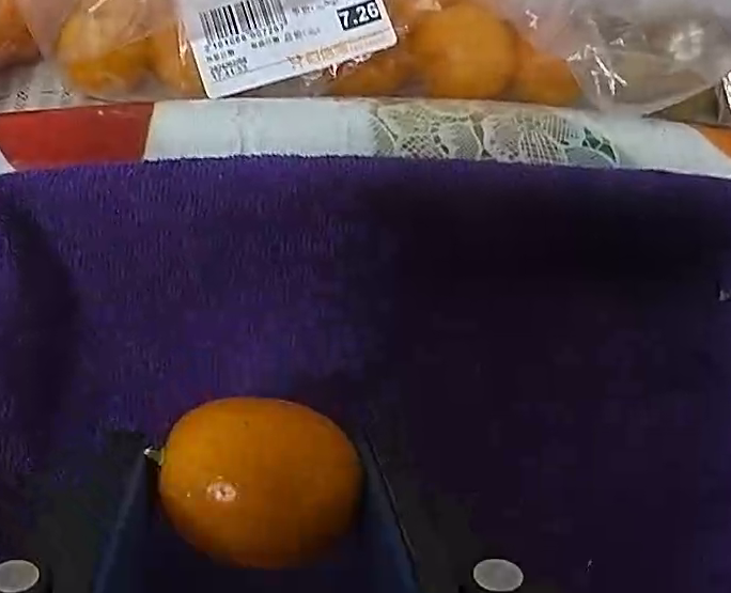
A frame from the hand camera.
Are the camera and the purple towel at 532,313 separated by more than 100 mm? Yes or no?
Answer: yes
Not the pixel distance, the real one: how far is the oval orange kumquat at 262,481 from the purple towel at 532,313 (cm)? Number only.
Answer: 8.8
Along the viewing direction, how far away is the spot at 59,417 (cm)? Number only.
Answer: 11.9
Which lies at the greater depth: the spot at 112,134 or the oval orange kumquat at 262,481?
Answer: spot at 112,134
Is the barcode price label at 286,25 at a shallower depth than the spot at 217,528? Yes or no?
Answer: no
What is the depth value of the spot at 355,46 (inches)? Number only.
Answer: 6.9
